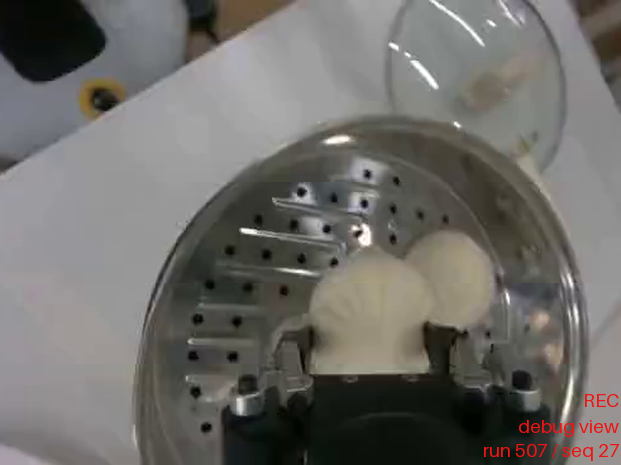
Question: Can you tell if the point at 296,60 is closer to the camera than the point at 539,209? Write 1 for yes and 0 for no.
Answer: 0

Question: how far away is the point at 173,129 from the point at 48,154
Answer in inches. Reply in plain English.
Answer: It's about 4.2 inches.

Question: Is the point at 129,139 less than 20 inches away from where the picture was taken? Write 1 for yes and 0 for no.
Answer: 1

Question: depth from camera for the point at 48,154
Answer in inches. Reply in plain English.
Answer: It's roughly 15.0 inches from the lens.

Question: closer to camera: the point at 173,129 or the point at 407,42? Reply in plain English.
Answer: Should be the point at 173,129.

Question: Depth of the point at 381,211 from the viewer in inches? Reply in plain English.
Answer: 12.2 inches, roughly.

